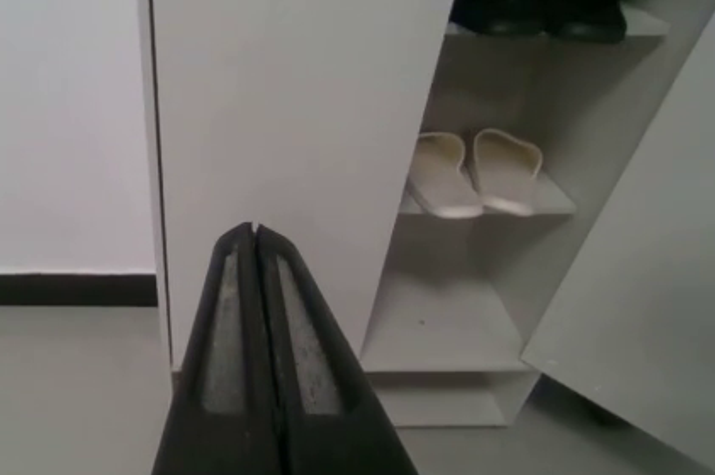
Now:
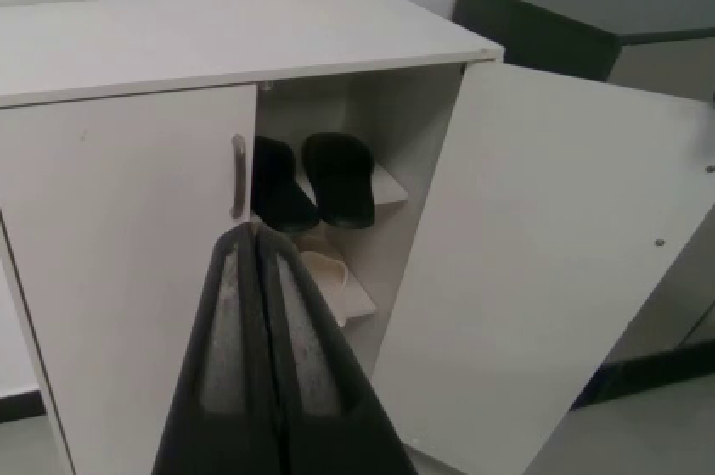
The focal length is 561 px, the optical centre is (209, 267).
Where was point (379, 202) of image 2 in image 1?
[631, 33]
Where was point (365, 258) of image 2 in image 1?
[576, 140]
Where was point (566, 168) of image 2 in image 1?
out of view
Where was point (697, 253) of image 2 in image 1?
out of view
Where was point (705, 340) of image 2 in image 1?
out of view
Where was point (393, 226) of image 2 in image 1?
[636, 77]
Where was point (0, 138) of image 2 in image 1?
out of view
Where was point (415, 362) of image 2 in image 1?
[632, 274]
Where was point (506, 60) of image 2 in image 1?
out of view
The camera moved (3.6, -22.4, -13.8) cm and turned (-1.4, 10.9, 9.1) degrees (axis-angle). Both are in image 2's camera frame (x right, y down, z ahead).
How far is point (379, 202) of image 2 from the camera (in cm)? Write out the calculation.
In image 1: (631, 33)
Lens distortion: small
With the camera's turn undone = (631, 33) rotated by (1.4, -10.9, -9.1) degrees = (450, -7)
Parallax in y = -7 − 202 = -209 px
Pixels from centre = -7 − 267 = -274 px
Depth = (focal length × move down − pixels from centre × move ahead) ÷ parallax = (561 × (-22.4) − (-274) × (-13.8)) ÷ (-209) = (-12566.4 − 3781.2) ÷ (-209) = -16347.6 ÷ (-209) = 78.2 cm
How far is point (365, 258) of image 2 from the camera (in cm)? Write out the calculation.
In image 1: (576, 140)
Lens distortion: small
With the camera's turn undone = (576, 140) rotated by (1.4, -10.9, -9.1) degrees = (419, 94)
Parallax in y = 94 − 258 = -164 px
Pixels from centre = 94 − 267 = -173 px
Depth = (focal length × move down − pixels from centre × move ahead) ÷ parallax = (561 × (-22.4) − (-173) × (-13.8)) ÷ (-164) = (-12566.4 − 2387.4) ÷ (-164) = -14953.8 ÷ (-164) = 91.2 cm
